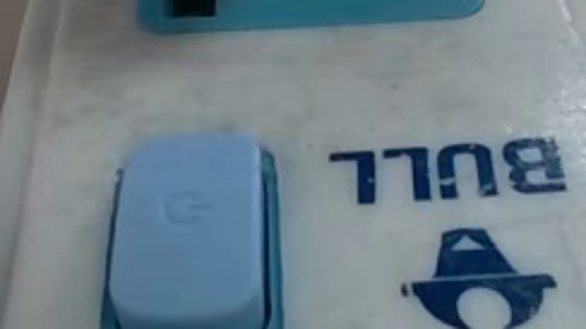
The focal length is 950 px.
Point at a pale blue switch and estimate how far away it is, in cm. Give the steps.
Location: (188, 282)
Endpoints: (111, 242), (265, 242)
Size in pixels = 265 − 111 = 154 px
Real size ≈ 1.1 cm
Distance = focal length × real size / size in pixels = 950 × 1.1 / 154 = 6.8 cm
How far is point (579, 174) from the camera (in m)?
0.070
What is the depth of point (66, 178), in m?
0.074
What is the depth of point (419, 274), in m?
0.066
